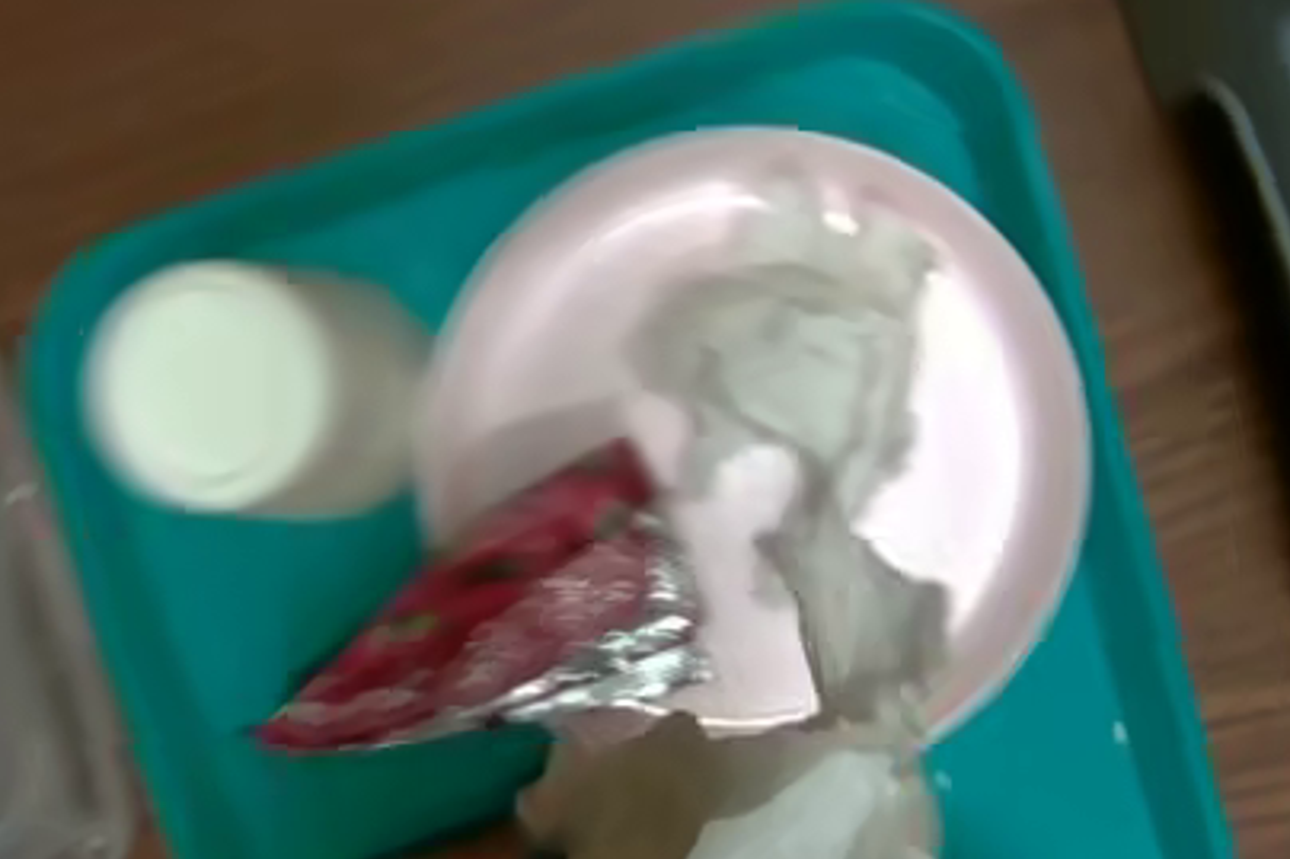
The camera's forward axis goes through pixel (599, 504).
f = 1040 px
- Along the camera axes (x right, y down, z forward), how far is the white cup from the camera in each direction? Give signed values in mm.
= [-83, -26, 232]
